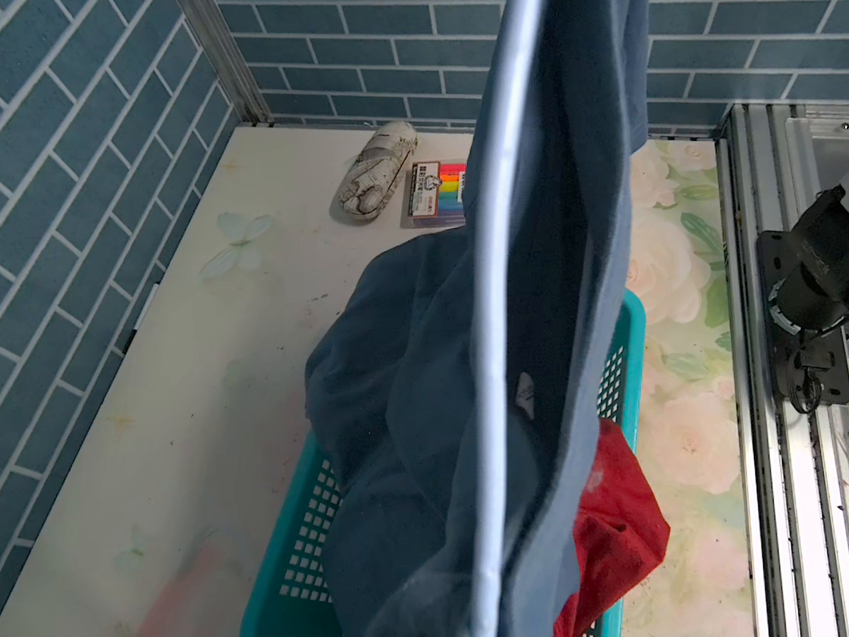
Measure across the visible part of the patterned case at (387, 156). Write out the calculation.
True span ≈ 14.9 cm
Opposite edges: (349, 215), (409, 123)
Apparent span = √((409 − 349)² + (215 − 123)²) = 110 px
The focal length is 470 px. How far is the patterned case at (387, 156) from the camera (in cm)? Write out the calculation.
Distance = focal length × true span ÷ apparent span = 470 × 14.9 ÷ 110 = 63.7 cm
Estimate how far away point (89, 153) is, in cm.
52.4
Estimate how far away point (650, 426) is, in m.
0.48
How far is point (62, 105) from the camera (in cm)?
49.2
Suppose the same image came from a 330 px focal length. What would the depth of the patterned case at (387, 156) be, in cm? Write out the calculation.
Distance = focal length × true span ÷ apparent span = 330 × 14.9 ÷ 110 = 44.7 cm
